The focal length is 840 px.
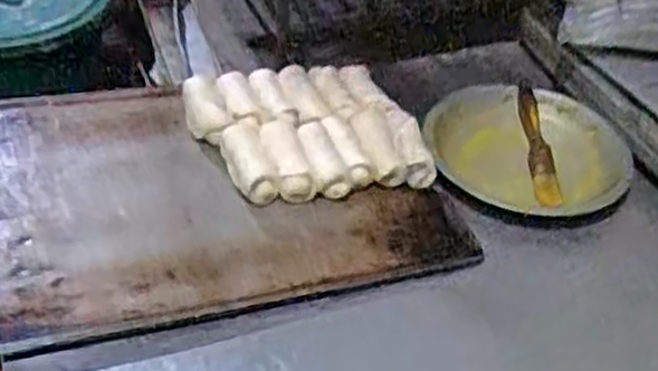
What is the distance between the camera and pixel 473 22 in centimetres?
111.9

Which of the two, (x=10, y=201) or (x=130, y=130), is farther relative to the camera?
(x=130, y=130)

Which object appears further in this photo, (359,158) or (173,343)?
(359,158)

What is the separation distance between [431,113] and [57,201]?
39.6cm

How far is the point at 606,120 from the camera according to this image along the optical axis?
92.6cm

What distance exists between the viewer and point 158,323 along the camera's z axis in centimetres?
70.6

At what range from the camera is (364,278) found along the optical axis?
766 mm

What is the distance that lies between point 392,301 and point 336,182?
0.138 metres

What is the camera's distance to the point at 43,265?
73.7 cm

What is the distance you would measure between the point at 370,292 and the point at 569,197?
24.3cm

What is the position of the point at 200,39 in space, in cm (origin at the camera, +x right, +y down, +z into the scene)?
(-18.9, -21.3, 125.8)

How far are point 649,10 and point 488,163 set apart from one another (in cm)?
24.2

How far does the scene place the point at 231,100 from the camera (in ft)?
2.847

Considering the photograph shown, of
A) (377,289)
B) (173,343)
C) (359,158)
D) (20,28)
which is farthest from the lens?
(20,28)

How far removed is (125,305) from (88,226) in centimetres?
11.0

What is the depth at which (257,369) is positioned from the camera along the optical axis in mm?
696

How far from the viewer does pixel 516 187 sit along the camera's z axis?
863mm

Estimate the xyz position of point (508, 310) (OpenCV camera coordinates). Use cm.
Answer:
(17.1, 11.8, 79.5)

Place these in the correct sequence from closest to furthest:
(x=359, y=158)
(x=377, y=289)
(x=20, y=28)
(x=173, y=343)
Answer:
(x=173, y=343) < (x=377, y=289) < (x=359, y=158) < (x=20, y=28)

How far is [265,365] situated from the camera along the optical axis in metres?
0.701

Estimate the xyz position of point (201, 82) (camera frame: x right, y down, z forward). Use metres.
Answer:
(-0.136, -0.109, 0.906)

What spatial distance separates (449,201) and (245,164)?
0.208 m
